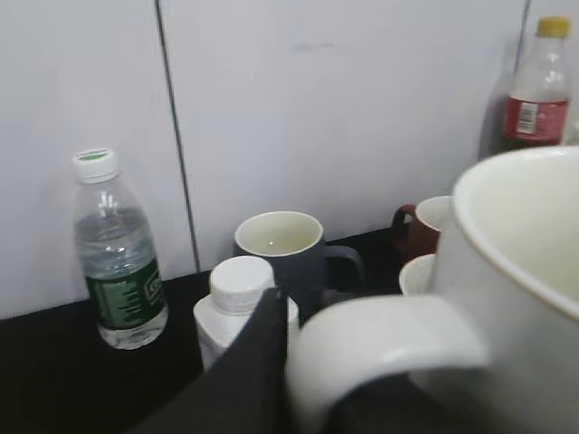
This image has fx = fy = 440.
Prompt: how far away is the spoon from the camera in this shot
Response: No spoon in view.

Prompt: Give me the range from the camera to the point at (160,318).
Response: Approx. 37.8 centimetres.

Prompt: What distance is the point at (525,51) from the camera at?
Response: Approx. 49.9 centimetres.

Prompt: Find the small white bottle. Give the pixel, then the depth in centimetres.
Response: (241,308), 25.2 centimetres

